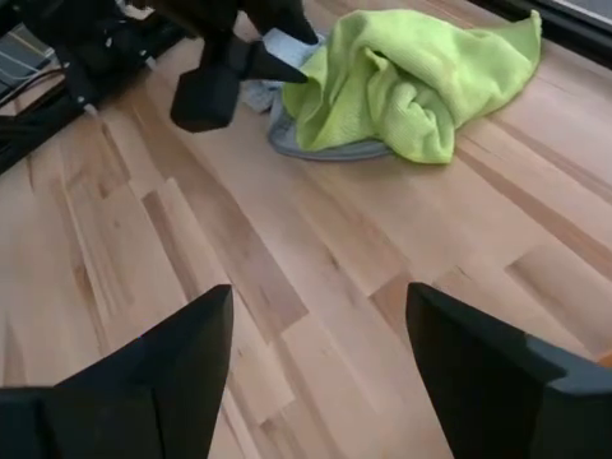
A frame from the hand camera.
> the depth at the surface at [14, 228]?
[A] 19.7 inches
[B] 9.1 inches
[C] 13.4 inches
A
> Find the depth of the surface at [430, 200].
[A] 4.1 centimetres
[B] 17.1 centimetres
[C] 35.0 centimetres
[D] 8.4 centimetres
C
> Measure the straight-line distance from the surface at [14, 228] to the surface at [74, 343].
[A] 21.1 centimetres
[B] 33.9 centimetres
A
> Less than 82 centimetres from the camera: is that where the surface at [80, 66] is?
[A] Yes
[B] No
A
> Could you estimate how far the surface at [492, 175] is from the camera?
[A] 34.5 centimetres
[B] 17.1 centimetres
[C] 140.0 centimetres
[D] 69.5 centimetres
A
